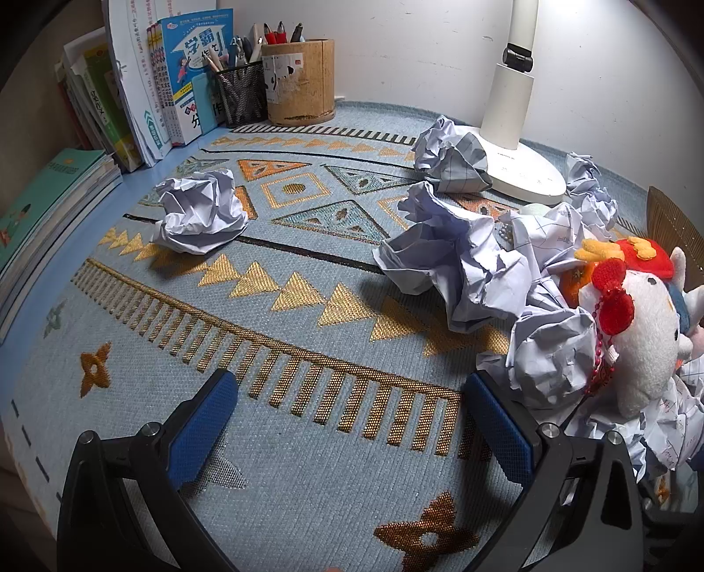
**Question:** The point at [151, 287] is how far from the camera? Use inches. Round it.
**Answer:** Approx. 6 inches.

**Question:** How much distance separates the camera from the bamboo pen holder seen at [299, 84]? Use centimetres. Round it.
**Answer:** Approx. 25 centimetres.

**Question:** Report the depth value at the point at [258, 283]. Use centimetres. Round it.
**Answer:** Approx. 15 centimetres.

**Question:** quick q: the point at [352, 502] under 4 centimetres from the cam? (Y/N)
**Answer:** N.

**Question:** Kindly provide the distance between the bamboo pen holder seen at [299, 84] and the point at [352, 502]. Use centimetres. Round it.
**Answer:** Approx. 38 centimetres.

